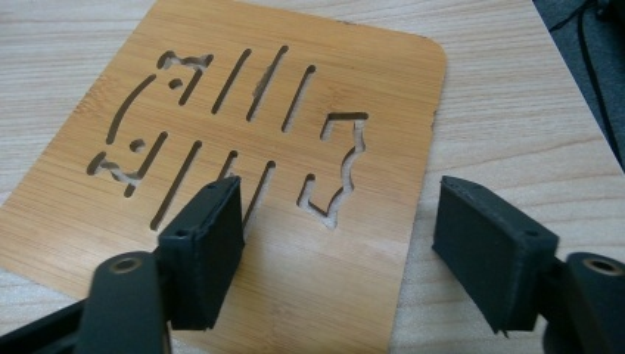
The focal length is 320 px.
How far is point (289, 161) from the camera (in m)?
0.119
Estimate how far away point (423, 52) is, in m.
0.136
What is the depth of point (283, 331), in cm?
9.5
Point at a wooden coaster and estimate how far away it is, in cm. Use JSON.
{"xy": [279, 98], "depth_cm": 13.0}
